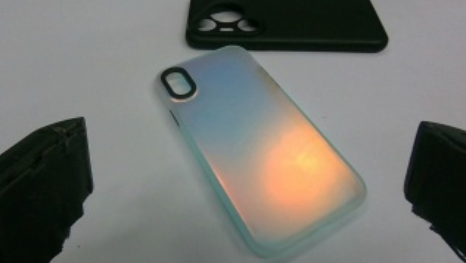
Camera-to-phone case @ [288, 186] range? -> 18.4 cm from the camera.
Can the hand, opened 10 cm, get around the phone case @ [288, 186]? -> Yep.
